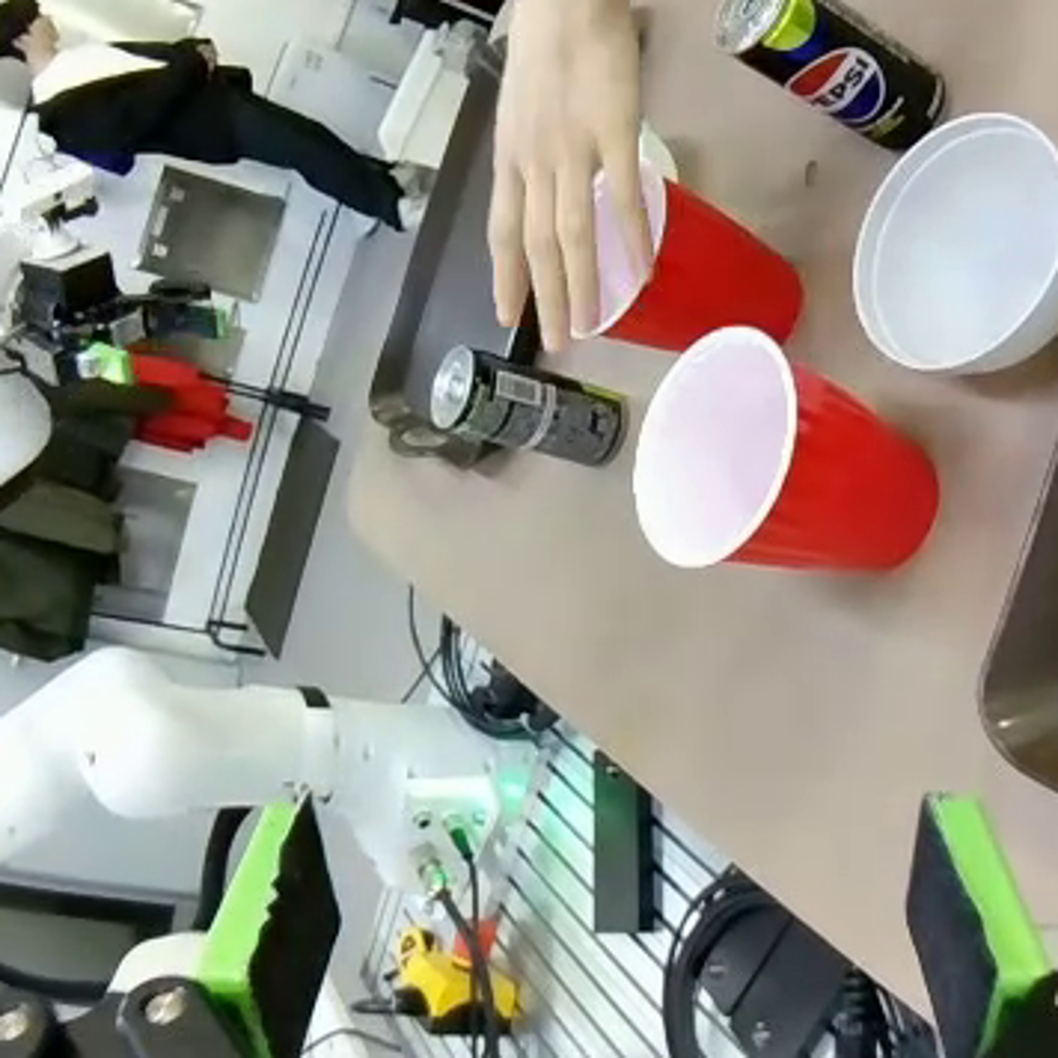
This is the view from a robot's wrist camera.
### Sliding the white bowl at (979, 233) straight sideways out of the frame, which way is the longer trip, right or left?
left

### If this photo were printed as a transparency, would the cup appear on the right or left when viewed face-up?
right

